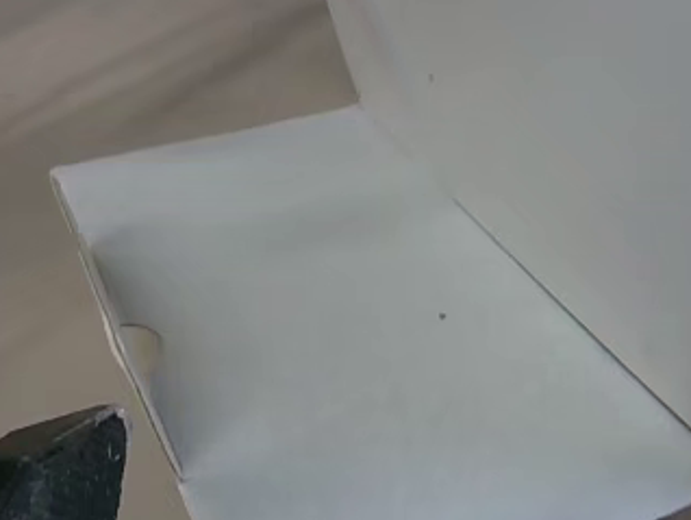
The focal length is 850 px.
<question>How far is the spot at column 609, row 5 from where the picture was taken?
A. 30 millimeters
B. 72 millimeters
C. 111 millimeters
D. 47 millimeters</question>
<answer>C. 111 millimeters</answer>
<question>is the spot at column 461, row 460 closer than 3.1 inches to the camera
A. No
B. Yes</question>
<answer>A. No</answer>
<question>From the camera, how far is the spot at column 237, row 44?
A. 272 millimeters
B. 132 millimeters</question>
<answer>A. 272 millimeters</answer>
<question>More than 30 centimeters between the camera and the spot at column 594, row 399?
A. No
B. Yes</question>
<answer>A. No</answer>
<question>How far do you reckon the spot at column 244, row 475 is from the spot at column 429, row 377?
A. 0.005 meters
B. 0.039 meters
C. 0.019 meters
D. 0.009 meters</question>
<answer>B. 0.039 meters</answer>
